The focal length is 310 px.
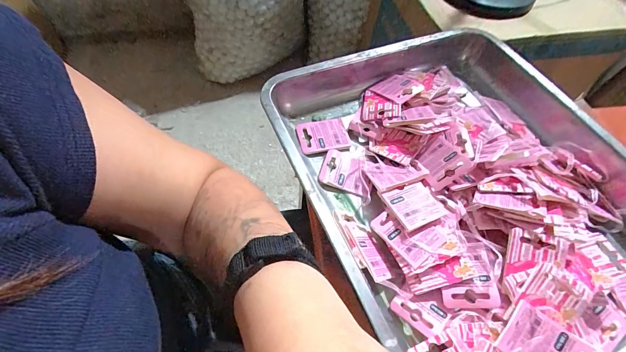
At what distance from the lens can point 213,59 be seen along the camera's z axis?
1320 millimetres

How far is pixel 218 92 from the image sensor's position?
1.459m

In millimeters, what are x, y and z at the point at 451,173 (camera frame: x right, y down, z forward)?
(143, -2, 321)

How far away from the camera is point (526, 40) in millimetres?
856

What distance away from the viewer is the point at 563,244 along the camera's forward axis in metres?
0.271

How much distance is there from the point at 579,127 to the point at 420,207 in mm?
247

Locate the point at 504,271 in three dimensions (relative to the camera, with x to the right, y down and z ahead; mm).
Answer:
(168, 83, 273)

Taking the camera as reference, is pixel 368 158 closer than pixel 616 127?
Yes

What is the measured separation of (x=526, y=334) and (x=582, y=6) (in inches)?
44.97

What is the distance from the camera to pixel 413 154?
1.161 ft

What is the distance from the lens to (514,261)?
275 millimetres

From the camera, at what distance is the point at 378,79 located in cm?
41.5

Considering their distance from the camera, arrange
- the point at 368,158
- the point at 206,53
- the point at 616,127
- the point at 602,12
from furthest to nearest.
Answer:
1. the point at 206,53
2. the point at 602,12
3. the point at 616,127
4. the point at 368,158

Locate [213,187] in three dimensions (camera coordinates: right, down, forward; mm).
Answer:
(-81, 10, 256)

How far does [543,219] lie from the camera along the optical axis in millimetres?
276

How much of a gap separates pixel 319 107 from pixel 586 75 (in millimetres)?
1067

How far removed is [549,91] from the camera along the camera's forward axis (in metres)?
0.396

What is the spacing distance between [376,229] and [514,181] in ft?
0.480

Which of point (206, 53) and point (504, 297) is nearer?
point (504, 297)

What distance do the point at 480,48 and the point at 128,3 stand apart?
1.488 metres

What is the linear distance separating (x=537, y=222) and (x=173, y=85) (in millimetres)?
1638

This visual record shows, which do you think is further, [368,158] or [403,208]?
[368,158]

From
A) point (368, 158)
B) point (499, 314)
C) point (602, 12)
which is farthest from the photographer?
point (602, 12)
